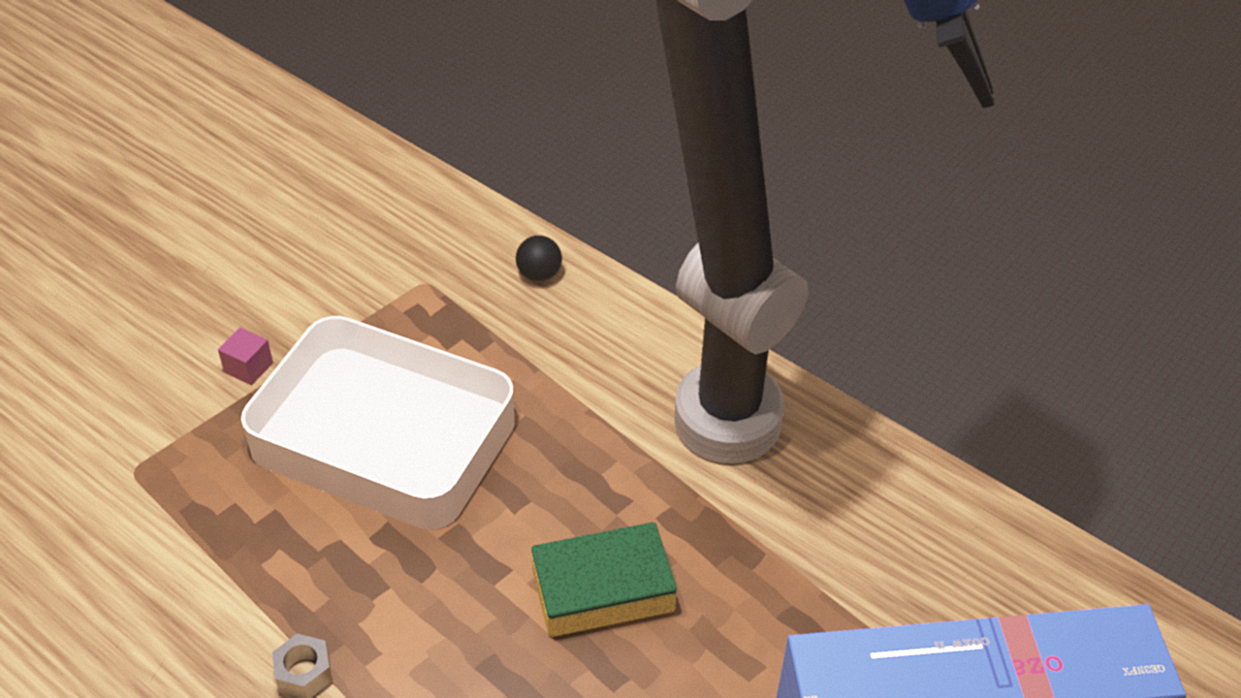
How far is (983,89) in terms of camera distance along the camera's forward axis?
3.968 feet

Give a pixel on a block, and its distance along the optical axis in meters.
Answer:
(245, 356), 1.235 meters

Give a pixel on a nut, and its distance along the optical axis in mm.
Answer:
(299, 652), 1066 mm

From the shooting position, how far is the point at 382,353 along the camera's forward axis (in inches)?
49.57

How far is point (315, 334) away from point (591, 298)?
0.822ft

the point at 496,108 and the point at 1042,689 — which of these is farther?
the point at 496,108

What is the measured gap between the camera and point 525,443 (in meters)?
1.213

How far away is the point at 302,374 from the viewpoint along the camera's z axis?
125.0 cm

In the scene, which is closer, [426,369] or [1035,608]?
[1035,608]

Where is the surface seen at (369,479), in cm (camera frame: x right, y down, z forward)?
(-19.4, 10.1, 113.3)

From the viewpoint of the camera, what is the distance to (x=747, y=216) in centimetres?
100.1

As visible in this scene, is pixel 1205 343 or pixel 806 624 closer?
pixel 806 624

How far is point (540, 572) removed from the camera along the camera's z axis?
1090 millimetres

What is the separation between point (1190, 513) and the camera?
6.739ft

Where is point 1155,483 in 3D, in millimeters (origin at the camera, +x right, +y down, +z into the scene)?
(765, 192, 2089)

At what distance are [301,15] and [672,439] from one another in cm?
187.3

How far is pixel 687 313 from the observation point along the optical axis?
1.318m

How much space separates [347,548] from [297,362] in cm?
18.3

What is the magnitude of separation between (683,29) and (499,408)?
0.470 m
